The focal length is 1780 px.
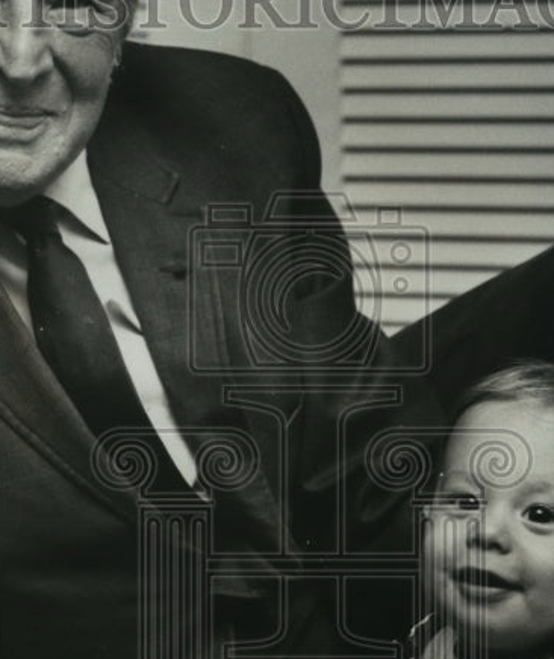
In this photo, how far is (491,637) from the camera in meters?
1.32

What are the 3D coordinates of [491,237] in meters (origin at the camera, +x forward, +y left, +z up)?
(1.65, -0.19, 0.08)

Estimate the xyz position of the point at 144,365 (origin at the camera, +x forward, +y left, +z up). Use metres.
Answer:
(1.46, 0.11, -0.03)

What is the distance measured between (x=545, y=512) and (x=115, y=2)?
1.69ft

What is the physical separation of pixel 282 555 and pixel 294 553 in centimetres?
1

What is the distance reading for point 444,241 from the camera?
1.64m

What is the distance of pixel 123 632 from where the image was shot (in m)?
1.47

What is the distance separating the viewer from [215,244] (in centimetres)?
148

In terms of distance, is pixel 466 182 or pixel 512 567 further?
pixel 466 182

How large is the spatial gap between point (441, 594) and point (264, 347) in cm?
26

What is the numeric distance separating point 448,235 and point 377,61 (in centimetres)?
17

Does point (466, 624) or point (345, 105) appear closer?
point (466, 624)

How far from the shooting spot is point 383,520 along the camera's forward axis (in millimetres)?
1476

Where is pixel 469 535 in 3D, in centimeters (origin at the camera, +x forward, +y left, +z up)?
(131, -14, -15)

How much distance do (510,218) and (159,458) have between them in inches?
16.4

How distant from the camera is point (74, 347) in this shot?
1.45 meters

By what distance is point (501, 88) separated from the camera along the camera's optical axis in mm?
1632

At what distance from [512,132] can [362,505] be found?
38 centimetres

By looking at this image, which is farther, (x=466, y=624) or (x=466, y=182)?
(x=466, y=182)

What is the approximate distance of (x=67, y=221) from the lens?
146cm

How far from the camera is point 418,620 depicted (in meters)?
1.42
